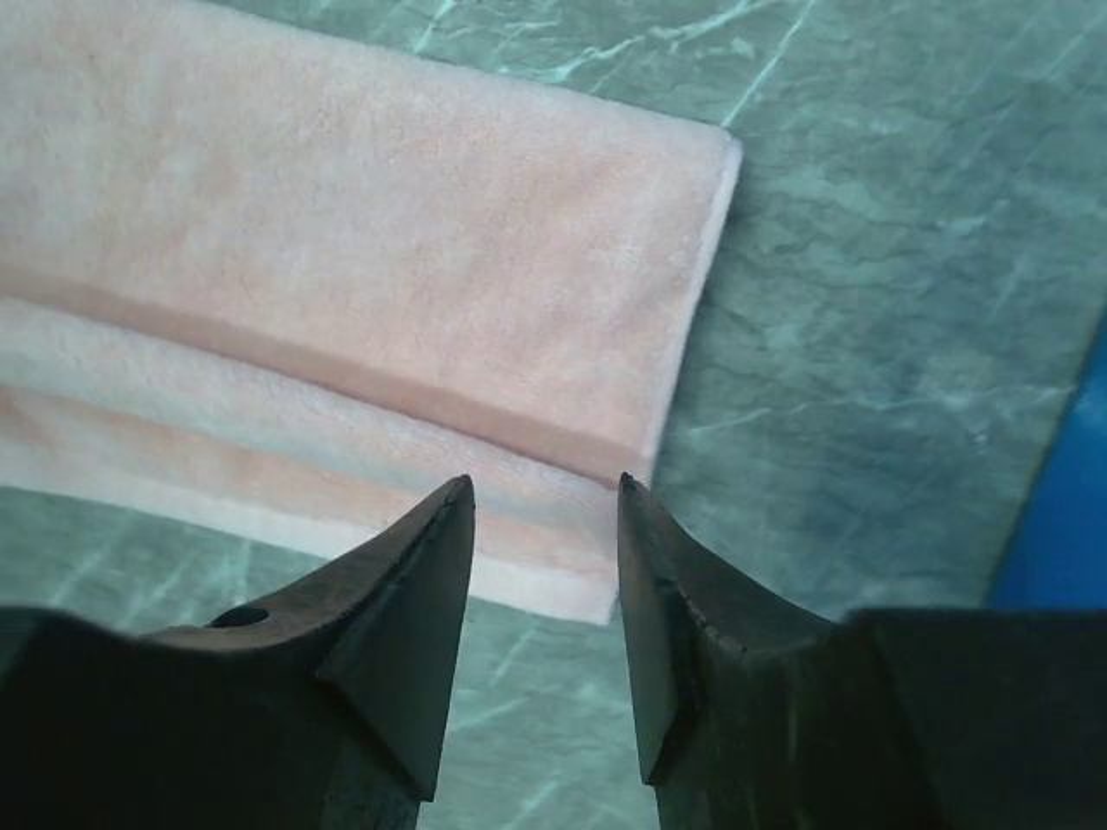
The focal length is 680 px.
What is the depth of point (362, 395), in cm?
24.8
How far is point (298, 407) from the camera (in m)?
0.222
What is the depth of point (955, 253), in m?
0.253
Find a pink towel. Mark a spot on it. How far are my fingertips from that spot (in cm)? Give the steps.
Where the fingertips would meet: at (542, 496), depth ≈ 14.9 cm
Pink towel: at (320, 277), depth ≈ 24.2 cm
Forward = object depth - fingertip depth = 24.2 - 14.9 = 9.3 cm
Right of the fingertips ≈ -8.2 cm
Down from the fingertips ≈ -6.6 cm
Total distance = √(forward² + right² + down²) = √(9.3² + (-8.2)² + (-6.6)²) = 14.0 cm
